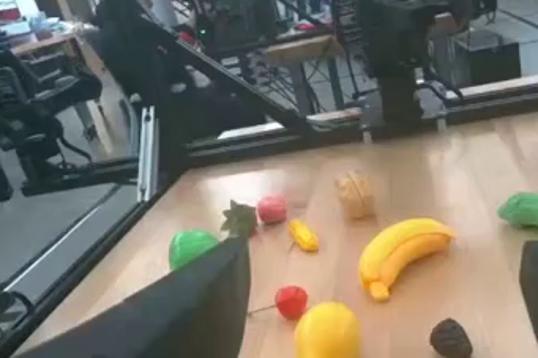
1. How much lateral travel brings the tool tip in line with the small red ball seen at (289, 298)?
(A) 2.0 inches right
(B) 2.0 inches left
(B)
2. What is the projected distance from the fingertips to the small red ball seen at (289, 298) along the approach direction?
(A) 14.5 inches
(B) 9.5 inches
(B)
